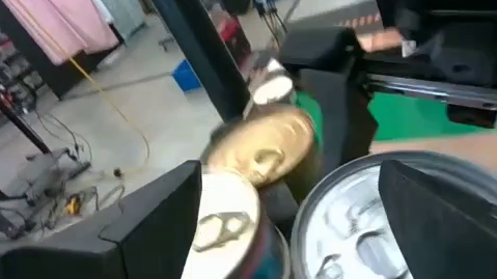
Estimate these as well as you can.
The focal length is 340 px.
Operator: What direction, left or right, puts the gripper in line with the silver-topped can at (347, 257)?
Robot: right
